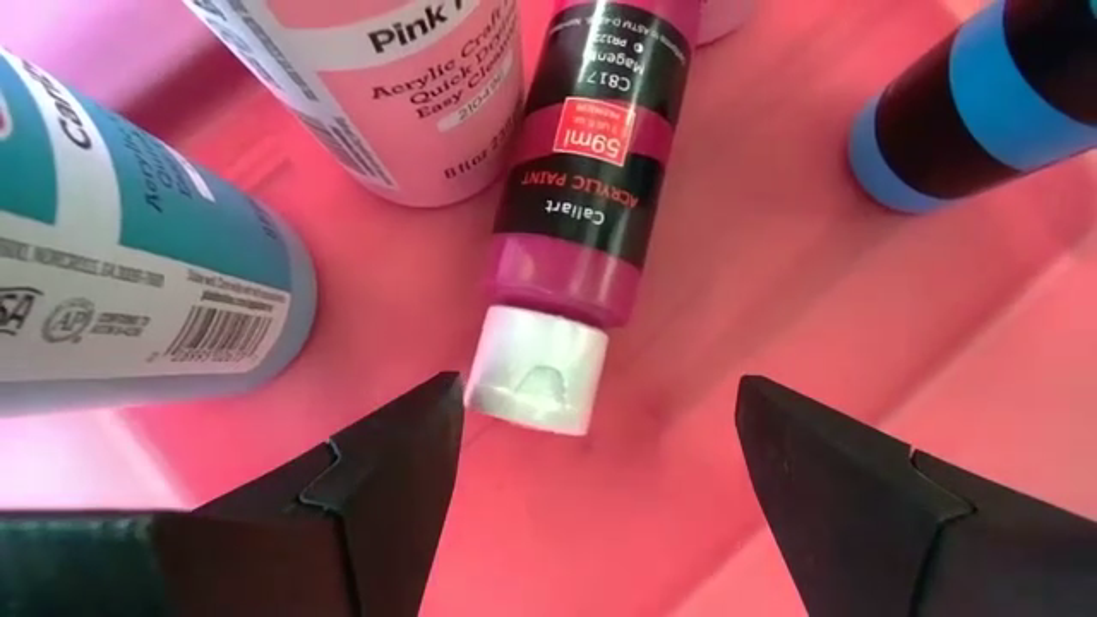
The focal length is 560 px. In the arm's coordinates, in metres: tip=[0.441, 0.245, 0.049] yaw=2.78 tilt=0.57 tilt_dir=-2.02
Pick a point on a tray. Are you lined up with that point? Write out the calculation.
Tray: pixel (806, 257)
Going straight down, the gripper lands at: (601, 410)
Offset right in the image ≈ 0.055 m
Offset up in the image ≈ 0.039 m
Image right, in the arm's axes = (cos(yaw), sin(yaw)) = (cos(2.78), sin(2.78)) = (-0.935, 0.354)
Image up, in the arm's axes = (-sin(yaw), cos(yaw)) = (-0.354, -0.935)
Move = offset right * image right + offset up * image up = 0.055 * (-0.935, 0.354) + 0.039 * (-0.354, -0.935) = (-0.065, -0.017) m
New position = tip + move = (0.441, 0.245) + (-0.065, -0.017) = (0.376, 0.228) m
Length of the move = sqrt((-0.065)^2 + (-0.017)^2) = 0.067 m
Lined up (within 0.02 m)? 0.067 >= 0.02, so no
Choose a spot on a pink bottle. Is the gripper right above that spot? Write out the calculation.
Pink bottle: pixel (403, 86)
Going straight down, the gripper lands at: (601, 410)
Offset right in the image ≈ -0.034 m
Offset up in the image ≈ 0.046 m
Image right, in the arm's axes = (cos(yaw), sin(yaw)) = (cos(2.78), sin(2.78)) = (-0.935, 0.354)
Image up, in the arm's axes = (-sin(yaw), cos(yaw)) = (-0.354, -0.935)
Move = offset right * image right + offset up * image up = -0.034 * (-0.935, 0.354) + 0.046 * (-0.354, -0.935) = (0.016, -0.055) m
New position = tip + move = (0.441, 0.245) + (0.016, -0.055) = (0.457, 0.190) m
Length of the move = sqrt(0.016^2 + (-0.055)^2) = 0.057 m
Lined up (within 0.02 m)? 0.057 >= 0.02, so no
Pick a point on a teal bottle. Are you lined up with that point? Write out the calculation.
Teal bottle: pixel (120, 257)
Going straight down, the gripper lands at: (601, 410)
Offset right in the image ≈ -0.072 m
Offset up in the image ≈ 0.019 m
Image right, in the arm's axes = (cos(yaw), sin(yaw)) = (cos(2.78), sin(2.78)) = (-0.935, 0.354)
Image up, in the arm's axes = (-sin(yaw), cos(yaw)) = (-0.354, -0.935)
Move = offset right * image right + offset up * image up = -0.072 * (-0.935, 0.354) + 0.019 * (-0.354, -0.935) = (0.061, -0.043) m
New position = tip + move = (0.441, 0.245) + (0.061, -0.043) = (0.502, 0.202) m
Length of the move = sqrt(0.061^2 + (-0.043)^2) = 0.075 m
Lined up (within 0.02 m)? 0.075 >= 0.02, so no
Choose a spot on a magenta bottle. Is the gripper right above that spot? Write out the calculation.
Magenta bottle: pixel (583, 191)
Going straight down, the gripper lands at: (601, 410)
Offset right in the image ≈ -0.005 m
Offset up in the image ≈ 0.041 m
Image right, in the arm's axes = (cos(yaw), sin(yaw)) = (cos(2.78), sin(2.78)) = (-0.935, 0.354)
Image up, in the arm's axes = (-sin(yaw), cos(yaw)) = (-0.354, -0.935)
Move = offset right * image right + offset up * image up = -0.005 * (-0.935, 0.354) + 0.041 * (-0.354, -0.935) = (-0.010, -0.040) m
New position = tip + move = (0.441, 0.245) + (-0.010, -0.040) = (0.431, 0.205) m
Length of the move = sqrt((-0.010)^2 + (-0.040)^2) = 0.041 m
Lined up (within 0.02 m)? 0.041 >= 0.02, so no
